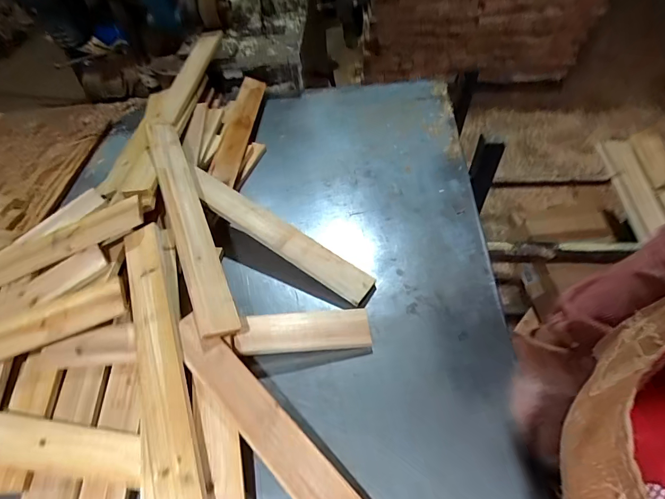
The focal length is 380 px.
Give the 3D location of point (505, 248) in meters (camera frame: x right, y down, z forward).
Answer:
(0.411, -0.002, 0.968)

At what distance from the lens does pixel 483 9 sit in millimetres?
1406

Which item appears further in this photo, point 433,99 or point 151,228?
point 433,99

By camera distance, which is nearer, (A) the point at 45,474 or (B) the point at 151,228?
(A) the point at 45,474

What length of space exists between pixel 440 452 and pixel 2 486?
1.863ft

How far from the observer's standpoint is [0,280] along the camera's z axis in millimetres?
592

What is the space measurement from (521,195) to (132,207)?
4.620 ft

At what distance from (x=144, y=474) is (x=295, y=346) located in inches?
10.00

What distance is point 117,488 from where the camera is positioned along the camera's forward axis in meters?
0.46

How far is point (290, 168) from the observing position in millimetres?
829

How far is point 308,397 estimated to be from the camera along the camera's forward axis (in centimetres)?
55.8

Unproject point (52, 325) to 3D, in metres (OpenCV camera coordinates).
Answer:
(-0.416, 0.113, 0.526)

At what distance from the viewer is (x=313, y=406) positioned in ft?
1.80

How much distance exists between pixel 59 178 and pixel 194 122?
37.5cm

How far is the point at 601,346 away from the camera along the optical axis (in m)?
0.30

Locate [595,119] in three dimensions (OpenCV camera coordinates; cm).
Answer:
(110.2, -55.0, 174.4)

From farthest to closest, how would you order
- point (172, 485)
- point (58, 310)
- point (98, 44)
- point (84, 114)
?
point (98, 44) → point (84, 114) → point (58, 310) → point (172, 485)

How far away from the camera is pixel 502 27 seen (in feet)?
4.83

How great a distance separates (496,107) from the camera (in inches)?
69.69

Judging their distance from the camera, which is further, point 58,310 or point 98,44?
point 98,44

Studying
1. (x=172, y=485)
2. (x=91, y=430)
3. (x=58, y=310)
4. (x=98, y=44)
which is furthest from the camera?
(x=98, y=44)

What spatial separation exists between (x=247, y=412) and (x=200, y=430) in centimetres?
6.3

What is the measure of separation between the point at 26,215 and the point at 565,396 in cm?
103.0
